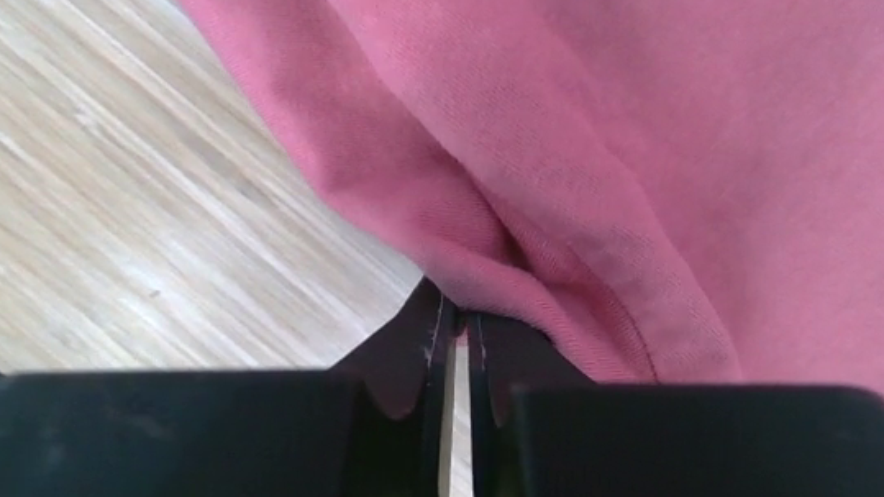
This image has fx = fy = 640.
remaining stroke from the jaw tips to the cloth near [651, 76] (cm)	1.9
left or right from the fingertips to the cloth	right
